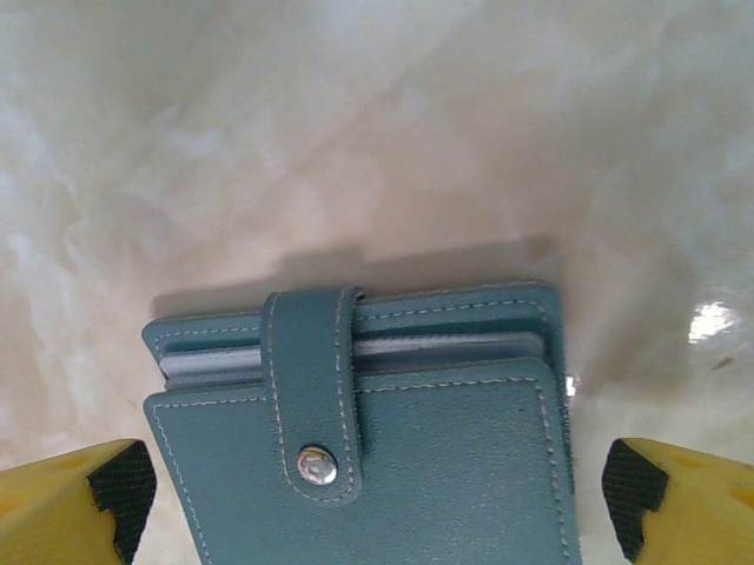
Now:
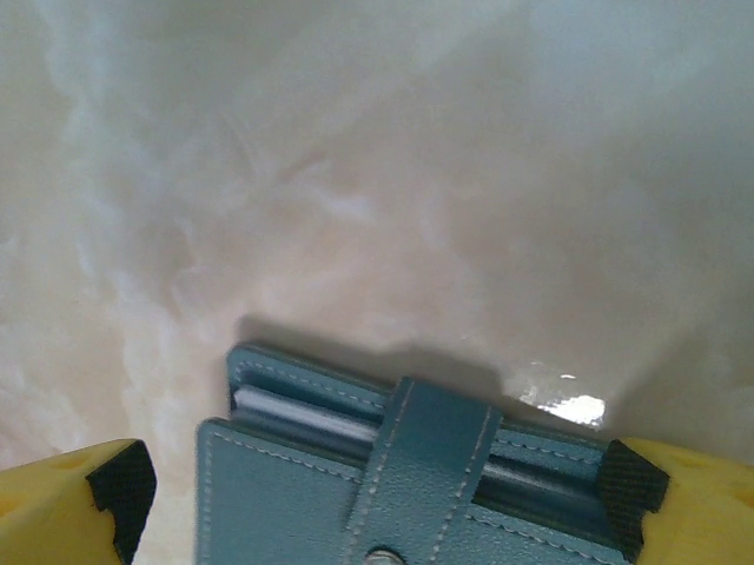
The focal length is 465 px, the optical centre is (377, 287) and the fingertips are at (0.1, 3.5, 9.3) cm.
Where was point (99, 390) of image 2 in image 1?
[15, 359]
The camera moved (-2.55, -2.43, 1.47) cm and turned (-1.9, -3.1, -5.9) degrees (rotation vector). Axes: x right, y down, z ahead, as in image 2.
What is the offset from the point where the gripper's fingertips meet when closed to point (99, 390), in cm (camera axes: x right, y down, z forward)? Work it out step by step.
Match in image 1: (15, 359)
Lens distortion: small
Without the rotation = (15, 359) rotated by (1.9, 3.1, 5.9) degrees = (50, 306)
Shift in y = 306 − 390 = -84 px
Pixels from centre = 306 − 287 = 19 px
Depth = (focal length × move down − pixels from centre × move ahead) / shift = (465 × (-2.43) − 19 × 1.47) / (-84) = (-1129.95 − 27.93) / (-84) = -1157.88 / (-84) = 13.8 cm
Right of the camera = (x − centre x) × depth / focal length = (99 − 377) × 13.8 / 465 = -8.3 cm
Down from the camera = (y − centre y) × depth / focal length = (390 − 287) × 13.8 / 465 = 3.1 cm
Offset = (right, down, depth) − fingertips = (-8.3, 3.1, 13.8) − (0.1, 3.5, 9.3) = (-8.4, -0.4, 4.5) cm
Is that point where the fingertips would close? no
